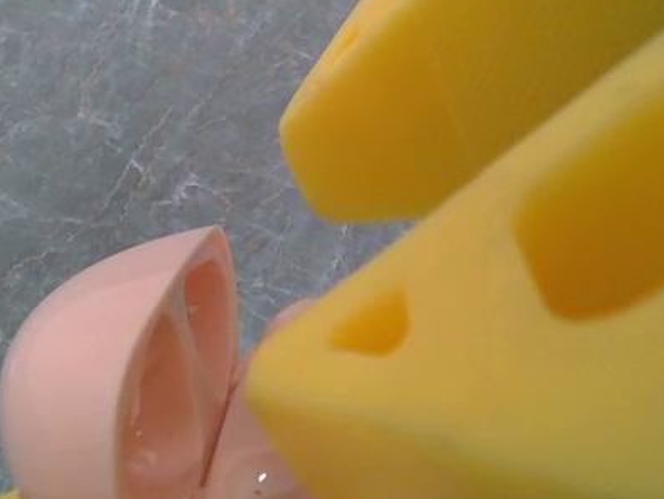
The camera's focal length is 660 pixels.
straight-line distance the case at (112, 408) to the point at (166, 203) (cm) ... 30.1
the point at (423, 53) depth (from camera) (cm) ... 7.2
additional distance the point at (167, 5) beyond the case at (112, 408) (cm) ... 42.0
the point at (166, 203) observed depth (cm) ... 34.1
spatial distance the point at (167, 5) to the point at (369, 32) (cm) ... 44.4
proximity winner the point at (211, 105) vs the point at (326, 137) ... point at (326, 137)
